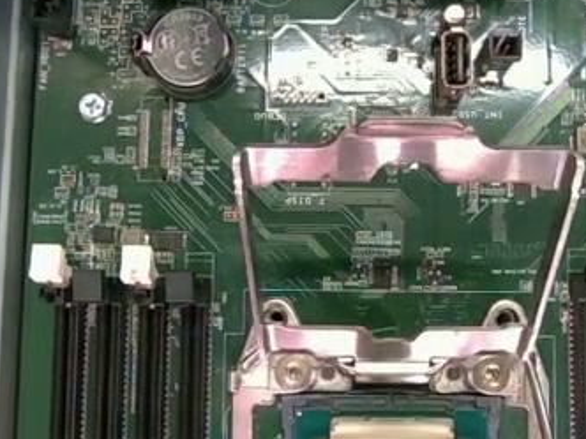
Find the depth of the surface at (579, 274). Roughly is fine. Roughly 16 centimeters
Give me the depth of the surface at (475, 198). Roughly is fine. Roughly 17 centimeters
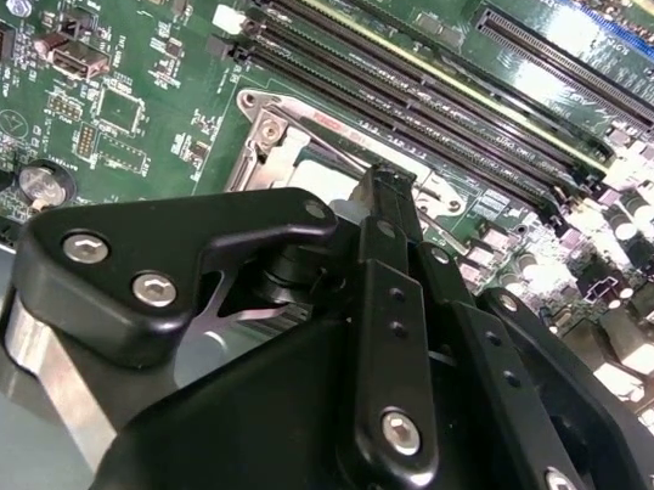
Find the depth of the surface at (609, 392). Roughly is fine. Roughly 10 centimeters
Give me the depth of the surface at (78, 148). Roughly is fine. Roughly 21 centimeters
